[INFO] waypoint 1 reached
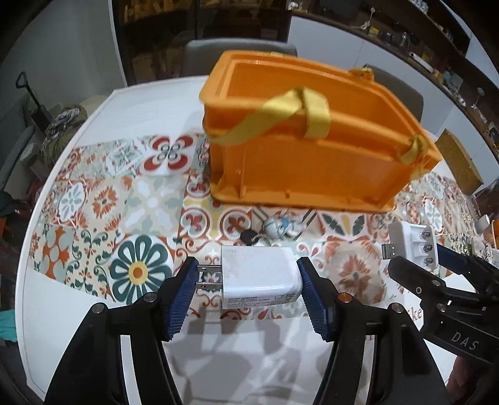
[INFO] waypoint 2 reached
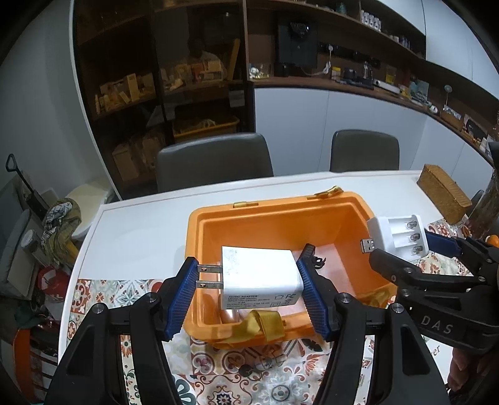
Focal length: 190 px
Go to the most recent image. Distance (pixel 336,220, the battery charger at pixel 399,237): 20.2 centimeters
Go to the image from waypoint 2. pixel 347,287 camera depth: 31.7 centimeters
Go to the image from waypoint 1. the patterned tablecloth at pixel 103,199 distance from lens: 24.3 centimeters
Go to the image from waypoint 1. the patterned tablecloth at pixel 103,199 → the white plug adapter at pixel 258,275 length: 28.2 centimeters
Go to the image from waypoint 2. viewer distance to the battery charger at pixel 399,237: 13.5 centimeters
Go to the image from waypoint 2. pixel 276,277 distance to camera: 10.1 centimeters
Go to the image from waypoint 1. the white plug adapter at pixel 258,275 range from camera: 9.9 centimeters
